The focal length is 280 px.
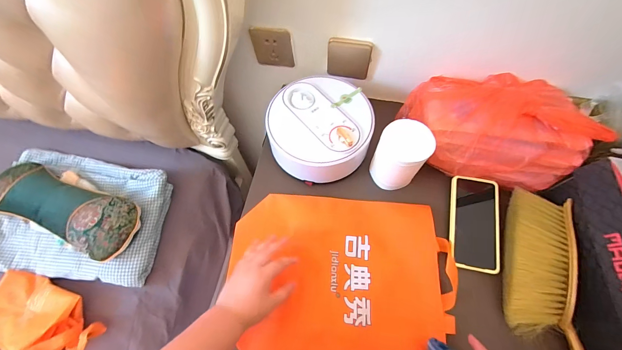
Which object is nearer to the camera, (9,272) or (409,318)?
(409,318)

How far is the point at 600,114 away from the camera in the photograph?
1.686 feet

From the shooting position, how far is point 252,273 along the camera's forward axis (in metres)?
0.42

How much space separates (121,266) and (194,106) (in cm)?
41.3

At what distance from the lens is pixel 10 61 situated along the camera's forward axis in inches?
21.35

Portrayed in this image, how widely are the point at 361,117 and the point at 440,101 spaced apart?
147mm

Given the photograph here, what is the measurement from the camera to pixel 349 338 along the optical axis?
443 millimetres

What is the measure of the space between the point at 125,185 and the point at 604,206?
981mm

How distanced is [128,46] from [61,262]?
57.1cm

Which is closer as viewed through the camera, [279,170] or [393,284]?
[393,284]

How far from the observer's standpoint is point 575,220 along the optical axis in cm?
46.7

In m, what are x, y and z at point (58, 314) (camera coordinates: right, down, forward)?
(-0.558, 0.308, 0.620)

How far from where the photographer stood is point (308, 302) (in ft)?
1.54

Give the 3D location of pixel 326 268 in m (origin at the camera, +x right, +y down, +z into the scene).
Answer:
(0.027, 0.163, 0.490)

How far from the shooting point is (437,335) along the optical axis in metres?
0.43

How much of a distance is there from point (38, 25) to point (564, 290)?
2.971 feet

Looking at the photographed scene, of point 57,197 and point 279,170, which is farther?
point 57,197

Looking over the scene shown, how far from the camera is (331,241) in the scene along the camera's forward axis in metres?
0.51

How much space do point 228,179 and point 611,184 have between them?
0.79m

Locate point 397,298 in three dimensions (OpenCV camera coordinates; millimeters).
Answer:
(142, 204, 463)

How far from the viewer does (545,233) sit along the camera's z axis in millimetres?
464
